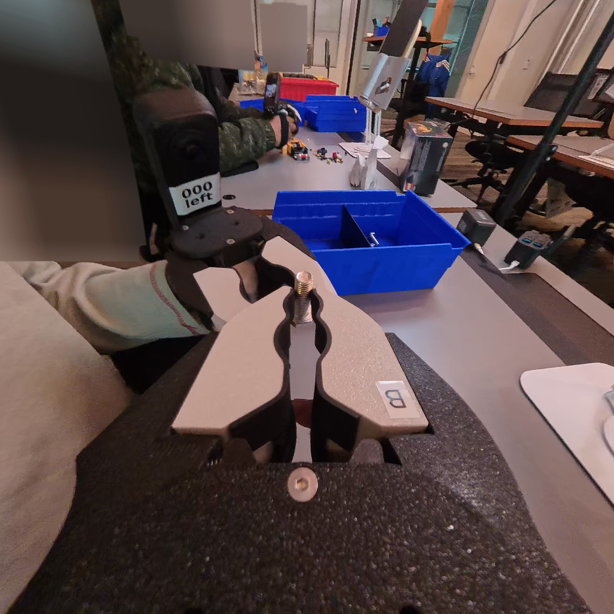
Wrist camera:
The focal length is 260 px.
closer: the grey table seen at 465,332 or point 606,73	grey table seen at 465,332
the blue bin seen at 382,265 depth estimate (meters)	0.40
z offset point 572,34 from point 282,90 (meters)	2.23
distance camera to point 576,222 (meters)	2.30
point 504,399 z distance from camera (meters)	0.33
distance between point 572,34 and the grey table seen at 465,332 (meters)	6.33
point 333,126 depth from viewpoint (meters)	1.31
